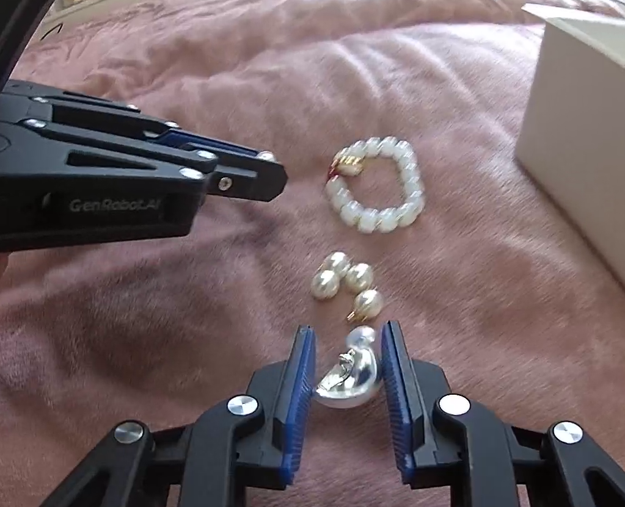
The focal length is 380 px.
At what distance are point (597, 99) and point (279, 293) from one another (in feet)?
0.584

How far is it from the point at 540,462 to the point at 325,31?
1.265ft

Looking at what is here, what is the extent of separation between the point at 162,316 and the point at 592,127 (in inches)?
8.88

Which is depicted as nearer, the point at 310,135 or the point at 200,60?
the point at 310,135

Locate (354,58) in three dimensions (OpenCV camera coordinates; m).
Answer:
(0.031, -0.159, 0.277)

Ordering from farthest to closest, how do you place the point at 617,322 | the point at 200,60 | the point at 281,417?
the point at 200,60 > the point at 617,322 > the point at 281,417

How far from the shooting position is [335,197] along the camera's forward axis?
0.198 meters

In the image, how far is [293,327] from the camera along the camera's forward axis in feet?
0.518

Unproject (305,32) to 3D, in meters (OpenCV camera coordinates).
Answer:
(-0.011, -0.220, 0.329)

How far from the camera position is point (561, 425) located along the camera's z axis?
0.063 m

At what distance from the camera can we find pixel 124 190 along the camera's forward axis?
0.274 feet

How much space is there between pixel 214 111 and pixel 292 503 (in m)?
0.238

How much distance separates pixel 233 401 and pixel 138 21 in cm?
86.7

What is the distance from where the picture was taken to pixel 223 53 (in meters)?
0.310

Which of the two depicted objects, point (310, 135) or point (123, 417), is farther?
point (310, 135)

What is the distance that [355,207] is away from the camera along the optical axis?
19.0 centimetres

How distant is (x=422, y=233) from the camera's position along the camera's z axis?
0.593 ft

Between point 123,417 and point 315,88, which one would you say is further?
point 315,88

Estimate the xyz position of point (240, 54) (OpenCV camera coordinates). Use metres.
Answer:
(-0.071, -0.184, 0.311)

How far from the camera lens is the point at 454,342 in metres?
0.146

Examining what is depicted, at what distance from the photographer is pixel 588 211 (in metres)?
0.161

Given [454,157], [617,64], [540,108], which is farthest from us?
[454,157]

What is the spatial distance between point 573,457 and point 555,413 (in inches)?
3.23
